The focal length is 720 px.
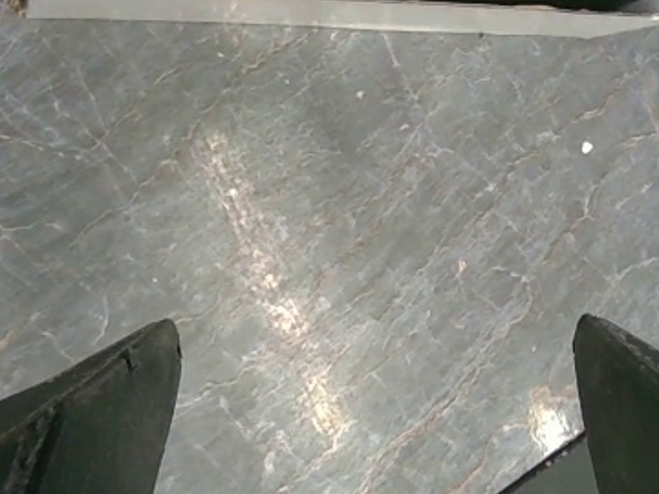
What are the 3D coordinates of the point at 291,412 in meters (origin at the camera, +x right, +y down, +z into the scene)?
(-0.016, 0.073, 0.317)

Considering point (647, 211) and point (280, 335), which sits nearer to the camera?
point (280, 335)

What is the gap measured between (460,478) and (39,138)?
0.820 ft

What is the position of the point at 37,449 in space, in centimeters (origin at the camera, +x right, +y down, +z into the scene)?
(-3.6, 2.5, 9.0)

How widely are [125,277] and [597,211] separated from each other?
0.246 m

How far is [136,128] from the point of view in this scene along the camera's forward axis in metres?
0.277

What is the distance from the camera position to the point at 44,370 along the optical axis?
10.76 inches

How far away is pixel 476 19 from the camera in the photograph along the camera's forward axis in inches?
11.94

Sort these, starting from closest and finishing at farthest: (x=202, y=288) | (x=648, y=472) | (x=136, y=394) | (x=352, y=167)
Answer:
1. (x=648, y=472)
2. (x=136, y=394)
3. (x=202, y=288)
4. (x=352, y=167)

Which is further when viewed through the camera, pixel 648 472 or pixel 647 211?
pixel 647 211

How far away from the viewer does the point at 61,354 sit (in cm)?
27.5

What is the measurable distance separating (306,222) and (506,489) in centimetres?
18.5

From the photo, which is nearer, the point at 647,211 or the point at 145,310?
the point at 145,310

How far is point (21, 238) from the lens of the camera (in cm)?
26.5

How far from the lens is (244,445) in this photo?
12.19 inches

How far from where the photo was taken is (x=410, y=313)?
337mm

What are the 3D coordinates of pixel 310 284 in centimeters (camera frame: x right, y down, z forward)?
(-0.8, 1.6, 31.4)

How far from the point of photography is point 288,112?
301 mm

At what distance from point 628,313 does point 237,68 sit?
0.848 feet

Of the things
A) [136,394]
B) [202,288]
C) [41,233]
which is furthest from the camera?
[202,288]

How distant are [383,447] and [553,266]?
129mm

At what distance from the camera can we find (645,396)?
0.344 ft

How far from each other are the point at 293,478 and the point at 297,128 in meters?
0.153
